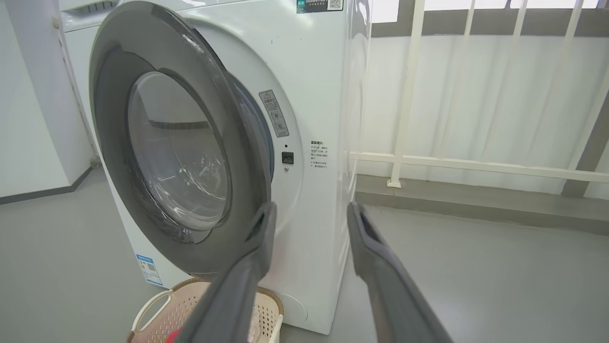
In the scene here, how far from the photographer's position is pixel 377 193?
1.177 meters

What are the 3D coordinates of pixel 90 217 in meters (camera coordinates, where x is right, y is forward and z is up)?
(-1.040, 1.112, -0.239)

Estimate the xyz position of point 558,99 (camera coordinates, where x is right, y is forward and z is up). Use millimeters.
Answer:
(1107, 952, 301)

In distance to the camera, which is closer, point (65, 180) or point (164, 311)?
point (164, 311)

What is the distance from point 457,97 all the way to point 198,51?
1.162 metres

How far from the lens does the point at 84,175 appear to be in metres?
1.483

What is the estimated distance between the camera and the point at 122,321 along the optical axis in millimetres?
605

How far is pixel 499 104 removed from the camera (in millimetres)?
1013

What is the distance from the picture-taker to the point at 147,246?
2.071 ft

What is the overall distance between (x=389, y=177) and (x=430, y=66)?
589 mm

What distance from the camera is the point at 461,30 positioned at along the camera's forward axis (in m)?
0.994

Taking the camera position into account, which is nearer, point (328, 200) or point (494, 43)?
point (328, 200)

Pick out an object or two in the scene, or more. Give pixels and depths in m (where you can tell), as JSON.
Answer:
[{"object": "door", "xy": [107, 119], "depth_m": 0.469}, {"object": "white wall", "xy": [28, 119]}, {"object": "white railing", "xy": [475, 165], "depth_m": 1.096}]

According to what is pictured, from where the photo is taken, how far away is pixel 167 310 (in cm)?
51.4

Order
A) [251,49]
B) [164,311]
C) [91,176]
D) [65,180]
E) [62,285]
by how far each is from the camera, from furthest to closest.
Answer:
1. [91,176]
2. [65,180]
3. [62,285]
4. [164,311]
5. [251,49]

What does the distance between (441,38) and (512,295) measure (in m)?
1.030

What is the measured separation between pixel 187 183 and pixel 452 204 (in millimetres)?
1136

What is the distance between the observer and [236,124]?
27.7 centimetres
